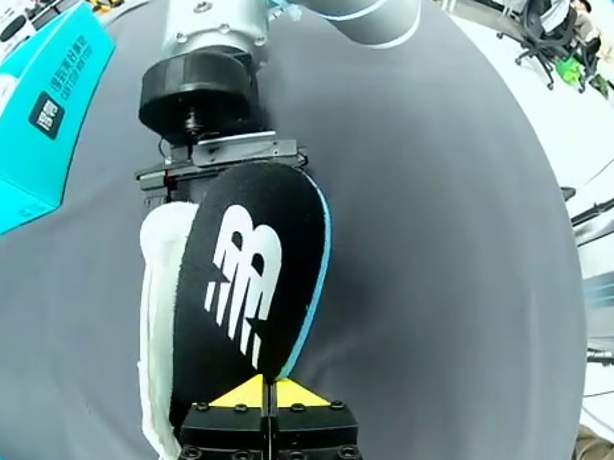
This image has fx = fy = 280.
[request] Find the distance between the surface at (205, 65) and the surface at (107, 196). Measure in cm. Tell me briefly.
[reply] Close to 21 centimeters.
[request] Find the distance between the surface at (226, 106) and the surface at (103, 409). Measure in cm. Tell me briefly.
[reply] Close to 29 centimeters.
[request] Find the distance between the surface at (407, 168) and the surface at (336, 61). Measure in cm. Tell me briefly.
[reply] Close to 17 centimeters.
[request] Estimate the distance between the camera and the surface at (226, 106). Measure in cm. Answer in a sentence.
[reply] I'd say 15 centimeters.
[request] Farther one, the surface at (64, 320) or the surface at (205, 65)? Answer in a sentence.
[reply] It would be the surface at (64, 320).
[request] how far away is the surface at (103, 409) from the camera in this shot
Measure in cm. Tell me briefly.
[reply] Approximately 18 centimeters.
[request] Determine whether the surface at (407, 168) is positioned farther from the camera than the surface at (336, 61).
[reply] No
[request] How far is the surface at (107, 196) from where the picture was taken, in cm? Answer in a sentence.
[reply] It's 25 centimeters away.
